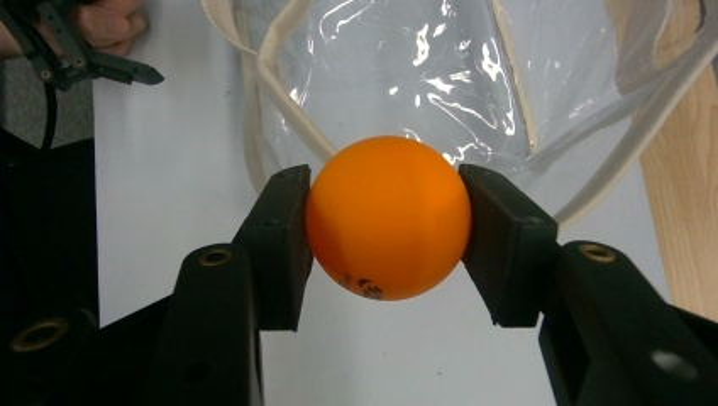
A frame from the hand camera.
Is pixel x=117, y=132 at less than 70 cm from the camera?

Yes.

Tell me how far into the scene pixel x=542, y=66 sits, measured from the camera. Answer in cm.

Around 33.0 cm.

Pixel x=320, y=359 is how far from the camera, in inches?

Around 12.3 in.

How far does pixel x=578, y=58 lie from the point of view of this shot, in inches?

Around 13.0 in.

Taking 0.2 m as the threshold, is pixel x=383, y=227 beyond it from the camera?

No.

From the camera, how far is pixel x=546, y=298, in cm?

Around 8.0 cm.

